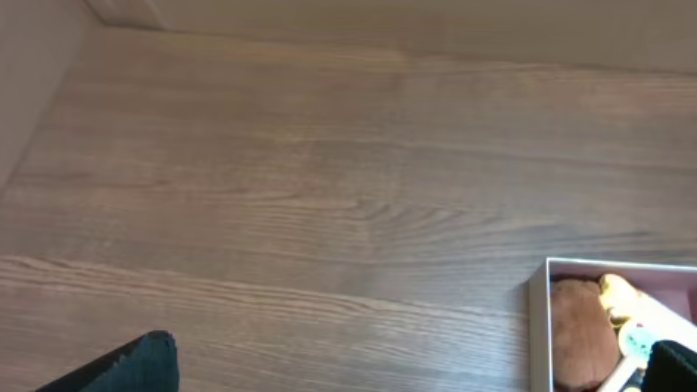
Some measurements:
Find the true width of the brown plush toy located at (584, 335).
[A] 6.4 centimeters [B] 3.6 centimeters
Answer: A
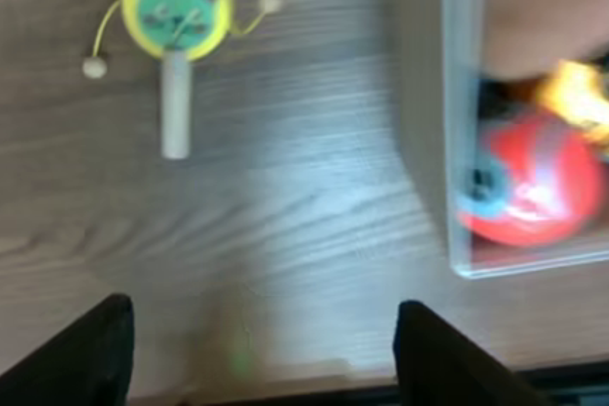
Find the true width of the red ball located at (533, 199).
[A] 2.8 centimeters [B] 0.8 centimeters [C] 5.2 centimeters [D] 1.5 centimeters
Answer: C
